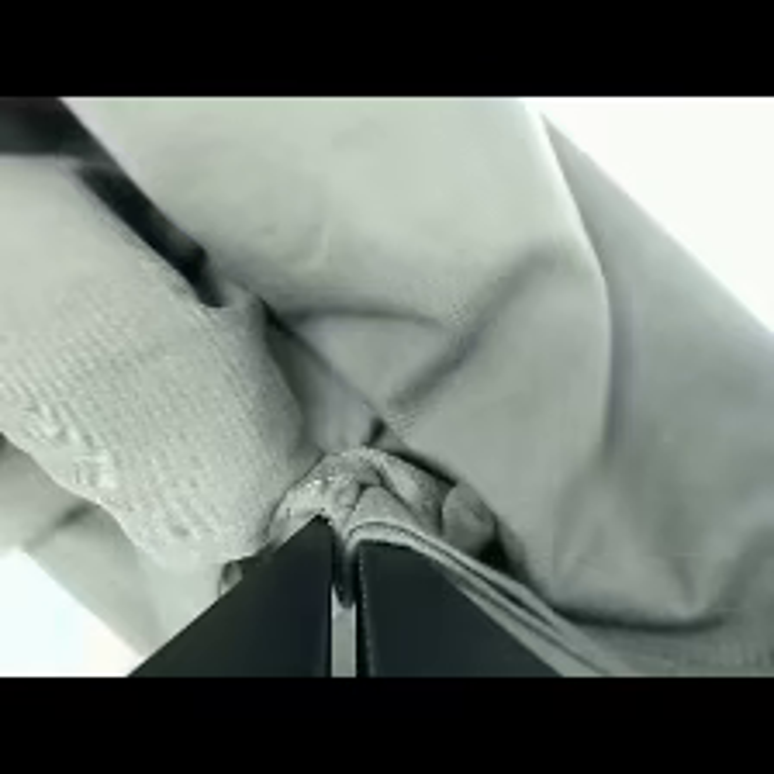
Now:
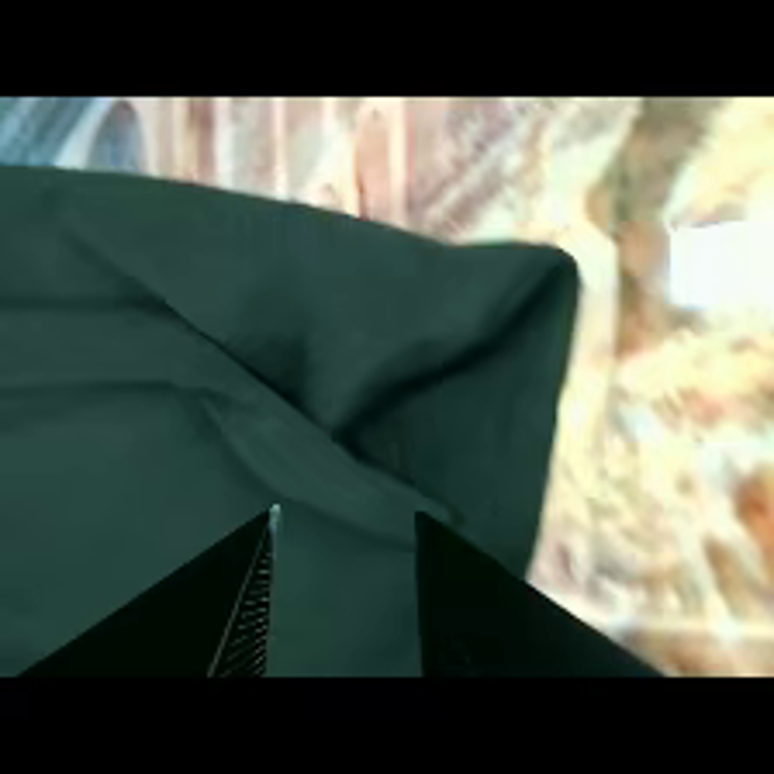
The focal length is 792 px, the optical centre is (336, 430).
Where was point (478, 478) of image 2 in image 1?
out of view
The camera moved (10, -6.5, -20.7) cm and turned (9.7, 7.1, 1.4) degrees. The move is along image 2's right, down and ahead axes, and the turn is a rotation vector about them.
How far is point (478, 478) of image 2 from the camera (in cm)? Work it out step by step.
In image 1: out of view, so can't triangulate
Depth ≈ 30.7 cm
